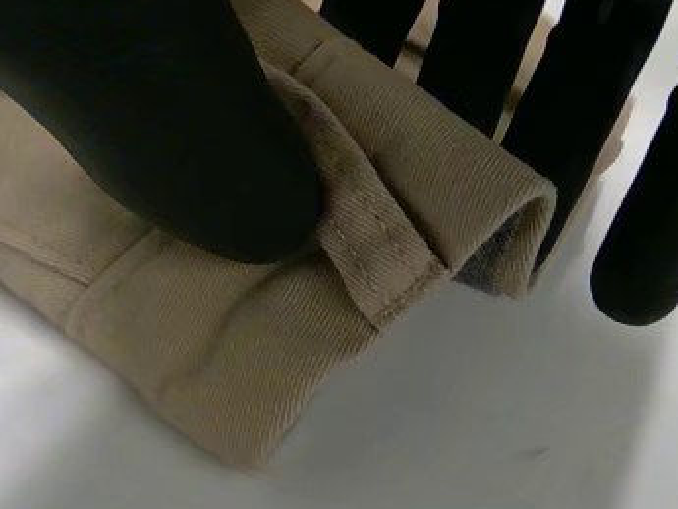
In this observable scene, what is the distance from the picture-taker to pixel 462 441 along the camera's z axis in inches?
5.34

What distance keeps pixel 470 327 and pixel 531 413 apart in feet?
0.076

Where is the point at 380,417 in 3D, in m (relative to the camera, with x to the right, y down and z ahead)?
(0.007, 0.029, 0.136)

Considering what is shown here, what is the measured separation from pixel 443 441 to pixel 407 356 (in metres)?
0.020

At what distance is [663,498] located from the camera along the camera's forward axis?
0.136 metres

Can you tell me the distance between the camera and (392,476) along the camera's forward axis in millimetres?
127

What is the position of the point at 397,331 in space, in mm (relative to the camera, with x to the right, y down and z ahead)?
(12, 15, 153)

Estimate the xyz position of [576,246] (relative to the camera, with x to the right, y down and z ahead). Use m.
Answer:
(0.060, -0.002, 0.193)

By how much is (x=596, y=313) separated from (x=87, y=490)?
0.115 metres

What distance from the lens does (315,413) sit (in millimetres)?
133

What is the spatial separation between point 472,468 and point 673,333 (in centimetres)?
7.3

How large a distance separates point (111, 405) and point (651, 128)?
0.698 feet

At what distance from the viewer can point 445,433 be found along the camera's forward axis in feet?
0.447

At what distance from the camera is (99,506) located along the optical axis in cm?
11.1

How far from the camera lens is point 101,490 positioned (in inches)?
4.47

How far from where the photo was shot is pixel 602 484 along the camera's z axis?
0.135 meters

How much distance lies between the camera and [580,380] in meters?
0.156
